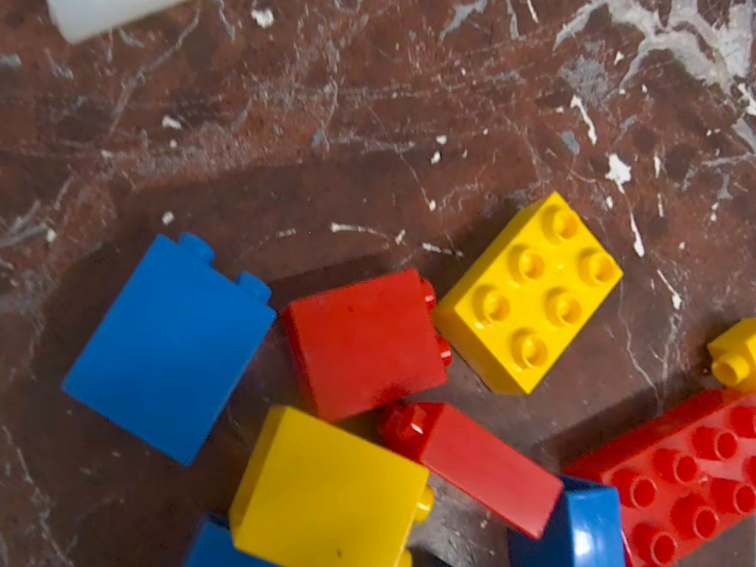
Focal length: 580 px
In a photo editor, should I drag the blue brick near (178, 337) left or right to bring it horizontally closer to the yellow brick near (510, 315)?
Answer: right
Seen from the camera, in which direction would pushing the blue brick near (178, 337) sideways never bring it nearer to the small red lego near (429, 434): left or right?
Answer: left
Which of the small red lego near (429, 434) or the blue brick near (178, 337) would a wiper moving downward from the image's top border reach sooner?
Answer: the blue brick
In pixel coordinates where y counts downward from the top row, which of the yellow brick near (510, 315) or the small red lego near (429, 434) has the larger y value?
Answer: the small red lego
